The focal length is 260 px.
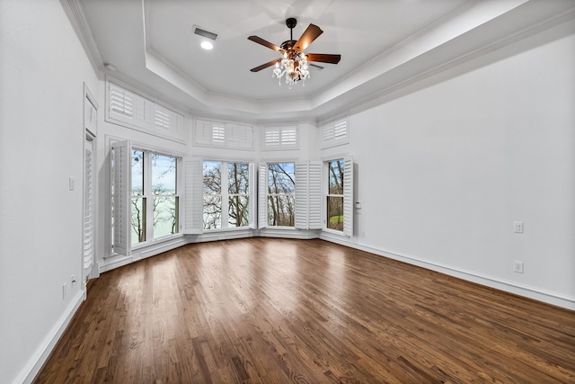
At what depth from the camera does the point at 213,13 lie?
3018mm

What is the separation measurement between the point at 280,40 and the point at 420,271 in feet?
12.6

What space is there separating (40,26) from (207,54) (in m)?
2.38

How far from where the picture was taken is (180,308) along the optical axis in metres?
2.56

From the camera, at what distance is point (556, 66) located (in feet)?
8.72

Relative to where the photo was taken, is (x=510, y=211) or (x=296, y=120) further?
(x=296, y=120)

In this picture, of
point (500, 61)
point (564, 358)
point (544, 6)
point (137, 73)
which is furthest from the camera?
point (137, 73)

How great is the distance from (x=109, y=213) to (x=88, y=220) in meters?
0.69

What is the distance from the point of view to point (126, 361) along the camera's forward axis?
5.82 ft

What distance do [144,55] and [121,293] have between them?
2.96 m

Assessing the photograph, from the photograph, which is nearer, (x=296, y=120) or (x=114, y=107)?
(x=114, y=107)

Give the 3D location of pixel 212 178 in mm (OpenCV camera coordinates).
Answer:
(-1749, -314, 5984)

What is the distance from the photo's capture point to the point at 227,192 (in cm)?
610

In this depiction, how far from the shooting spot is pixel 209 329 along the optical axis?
85.4 inches

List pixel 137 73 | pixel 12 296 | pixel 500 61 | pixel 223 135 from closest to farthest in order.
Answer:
1. pixel 12 296
2. pixel 500 61
3. pixel 137 73
4. pixel 223 135

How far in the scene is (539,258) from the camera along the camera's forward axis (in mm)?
2752

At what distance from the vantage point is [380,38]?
3498mm

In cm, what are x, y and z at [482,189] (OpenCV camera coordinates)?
(244, -3, 323)

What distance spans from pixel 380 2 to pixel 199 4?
2.02 metres

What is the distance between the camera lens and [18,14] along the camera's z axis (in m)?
1.49

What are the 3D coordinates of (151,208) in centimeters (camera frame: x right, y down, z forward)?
(-247, 29, 466)

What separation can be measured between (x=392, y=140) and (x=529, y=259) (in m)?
2.44

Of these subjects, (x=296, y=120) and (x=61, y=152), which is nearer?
(x=61, y=152)
